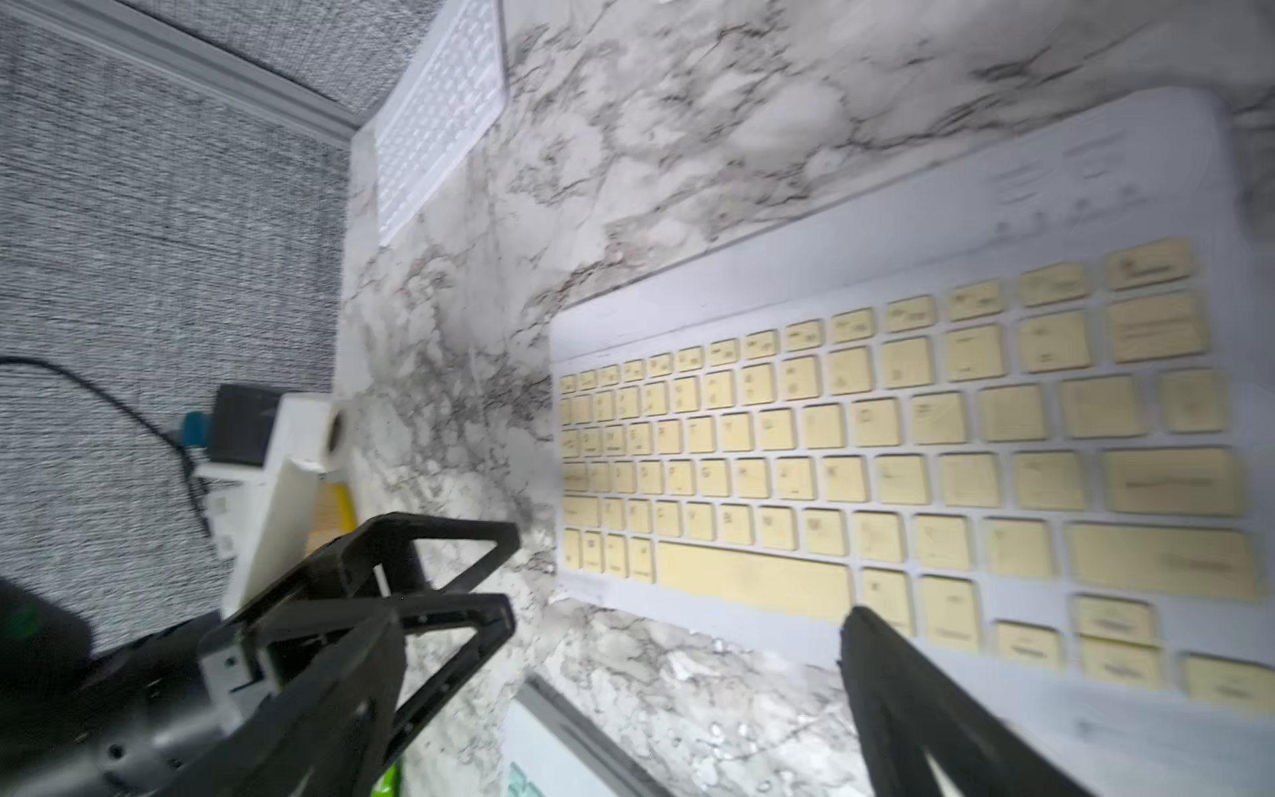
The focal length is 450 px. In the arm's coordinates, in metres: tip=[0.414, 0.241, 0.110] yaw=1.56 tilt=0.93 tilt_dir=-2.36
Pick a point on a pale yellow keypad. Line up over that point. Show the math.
Pale yellow keypad: pixel (949, 599)
Where the gripper would land: (810, 562)
Gap right in the picture ≈ 0.043 m
Gap up in the picture ≈ -0.004 m
Picture right, in the arm's axes = (cos(yaw), sin(yaw)) = (cos(1.56), sin(1.56)) = (0.011, 1.000)
Picture up, in the arm's axes = (-sin(yaw), cos(yaw)) = (-1.000, 0.011)
Move = gap right · picture right + gap up · picture up = 0.043 · (0.011, 1.000) + (-0.004) · (-1.000, 0.011) = (0.004, 0.043) m
Target = tip + move = (0.414, 0.241) + (0.004, 0.043) = (0.418, 0.284) m
Distance to move = √(0.004² + 0.043²) = 0.043 m
Already lined up (within 0.02 m)? 0.043 ≥ 0.02, so no
